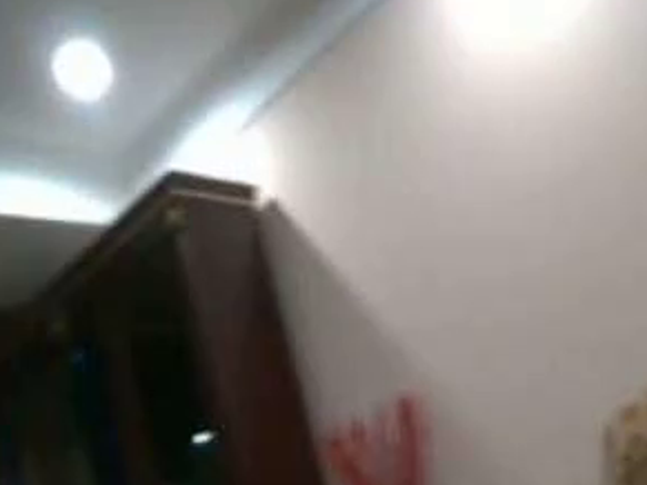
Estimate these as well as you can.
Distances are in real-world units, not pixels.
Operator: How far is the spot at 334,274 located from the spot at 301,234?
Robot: Around 206mm.
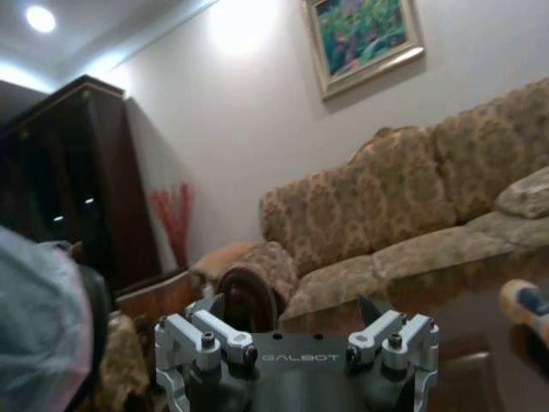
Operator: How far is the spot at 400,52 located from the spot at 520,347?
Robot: Around 2007mm.
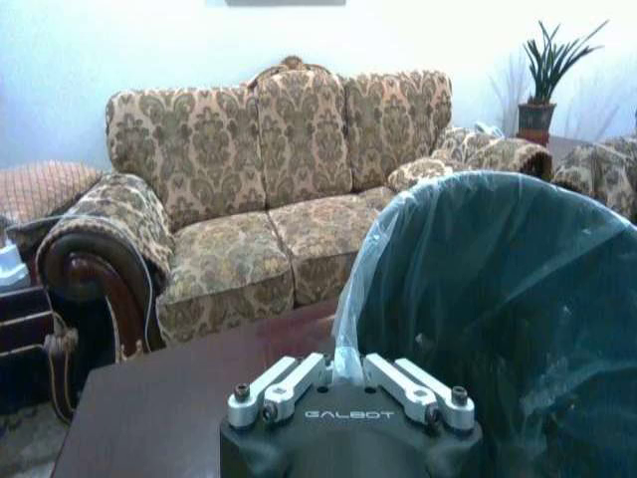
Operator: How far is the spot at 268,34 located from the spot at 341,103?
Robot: Around 558mm.
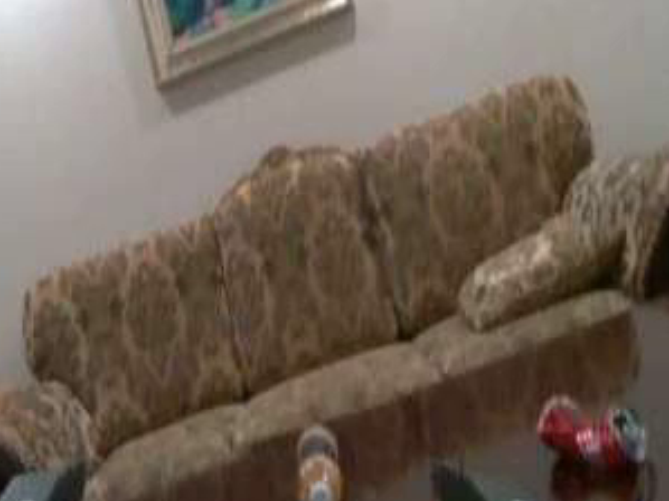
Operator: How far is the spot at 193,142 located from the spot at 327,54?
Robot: Around 585mm.
